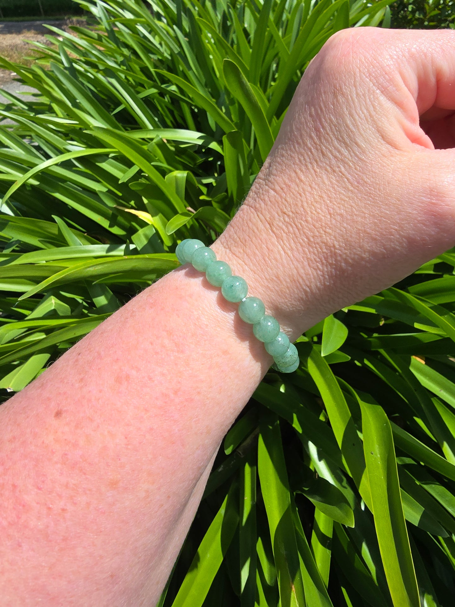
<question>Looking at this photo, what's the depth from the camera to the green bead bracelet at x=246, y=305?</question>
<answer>15.6 cm</answer>
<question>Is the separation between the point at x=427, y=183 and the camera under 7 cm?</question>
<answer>no</answer>
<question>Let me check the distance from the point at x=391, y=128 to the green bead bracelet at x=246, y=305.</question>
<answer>7.9 cm</answer>
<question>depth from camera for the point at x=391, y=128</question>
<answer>14.9 cm</answer>
